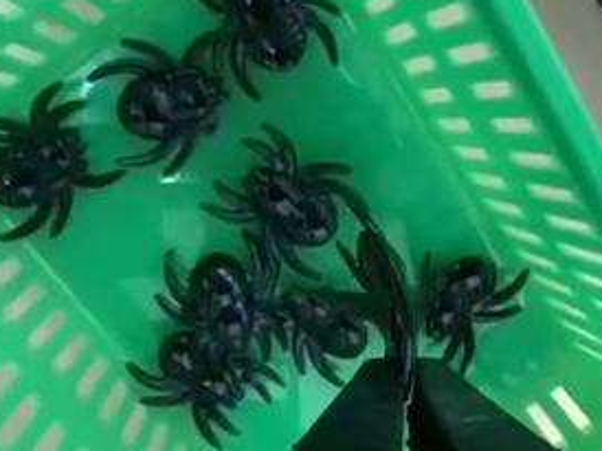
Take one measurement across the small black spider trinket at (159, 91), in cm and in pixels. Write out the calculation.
Real size ≈ 2.5 cm
Edge pixels: (141, 40), (184, 161)
Size in the image = √((184 − 141)² + (161 − 40)²) = 128 px
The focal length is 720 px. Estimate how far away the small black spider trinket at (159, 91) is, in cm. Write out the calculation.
Distance from the camera = focal length × real size ÷ size in the image = 720 × 2.5 ÷ 128 = 14.1 cm
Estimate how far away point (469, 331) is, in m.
0.169
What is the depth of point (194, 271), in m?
0.160
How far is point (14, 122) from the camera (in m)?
0.145
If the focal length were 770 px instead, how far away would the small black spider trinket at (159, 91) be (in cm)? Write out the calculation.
Distance from the camera = focal length × real size ÷ size in the image = 770 × 2.5 ÷ 128 = 15.0 cm
